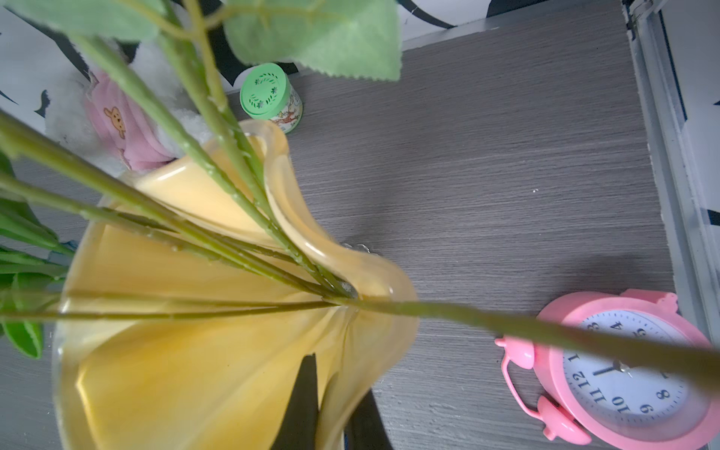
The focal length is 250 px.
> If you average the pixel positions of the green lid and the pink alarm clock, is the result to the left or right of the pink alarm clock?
left
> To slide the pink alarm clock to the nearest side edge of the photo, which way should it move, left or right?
right
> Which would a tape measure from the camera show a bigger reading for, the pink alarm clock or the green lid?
the green lid
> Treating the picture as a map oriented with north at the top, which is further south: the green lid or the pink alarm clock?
the pink alarm clock
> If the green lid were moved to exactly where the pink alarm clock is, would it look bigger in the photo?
yes
